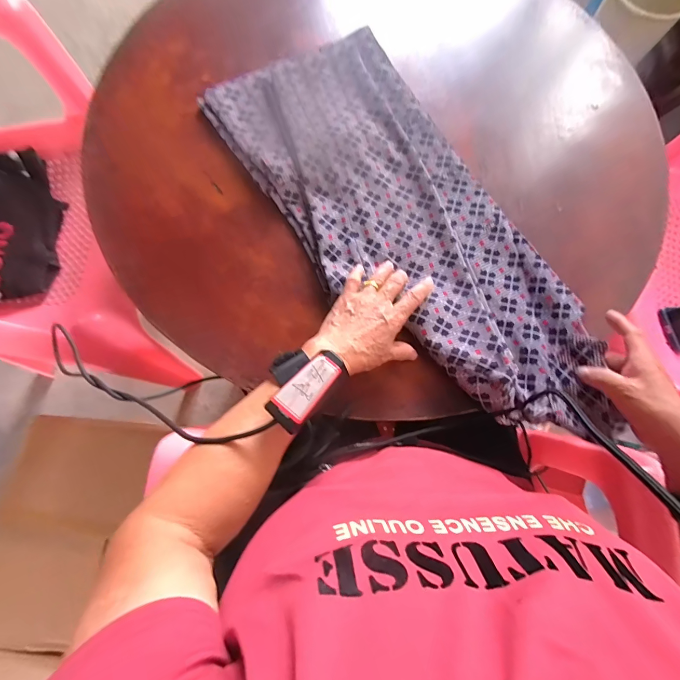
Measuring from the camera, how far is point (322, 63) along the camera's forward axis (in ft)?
1.71

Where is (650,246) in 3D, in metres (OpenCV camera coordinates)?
(0.403, -0.122, 0.471)

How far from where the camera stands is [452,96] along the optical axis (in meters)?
0.53

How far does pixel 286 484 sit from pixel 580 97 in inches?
26.31

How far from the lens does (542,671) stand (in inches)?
5.42

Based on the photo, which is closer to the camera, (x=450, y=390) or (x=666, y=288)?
(x=450, y=390)

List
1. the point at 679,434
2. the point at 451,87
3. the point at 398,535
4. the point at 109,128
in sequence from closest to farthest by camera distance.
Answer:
the point at 398,535, the point at 679,434, the point at 109,128, the point at 451,87

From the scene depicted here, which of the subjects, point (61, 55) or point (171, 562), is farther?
point (61, 55)

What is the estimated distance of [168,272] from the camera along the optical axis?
0.44m

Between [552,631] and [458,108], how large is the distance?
23.44 inches

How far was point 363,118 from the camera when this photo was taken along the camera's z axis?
496mm

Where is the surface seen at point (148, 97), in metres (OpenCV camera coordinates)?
(-0.262, -0.332, 0.497)

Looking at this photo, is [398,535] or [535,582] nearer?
[535,582]

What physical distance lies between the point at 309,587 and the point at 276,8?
0.75 metres

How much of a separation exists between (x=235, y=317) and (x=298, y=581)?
315 millimetres

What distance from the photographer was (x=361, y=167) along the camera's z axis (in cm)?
47.1

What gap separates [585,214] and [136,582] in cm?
61.8

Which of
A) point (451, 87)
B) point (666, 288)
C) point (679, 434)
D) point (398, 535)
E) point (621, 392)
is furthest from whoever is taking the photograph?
point (666, 288)

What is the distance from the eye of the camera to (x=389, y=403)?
1.384ft

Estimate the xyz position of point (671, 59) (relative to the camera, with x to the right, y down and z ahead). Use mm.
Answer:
(920, -777, 1007)

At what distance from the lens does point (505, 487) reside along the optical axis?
28.2cm

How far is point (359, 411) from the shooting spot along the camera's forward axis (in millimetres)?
414

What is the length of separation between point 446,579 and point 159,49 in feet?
2.34
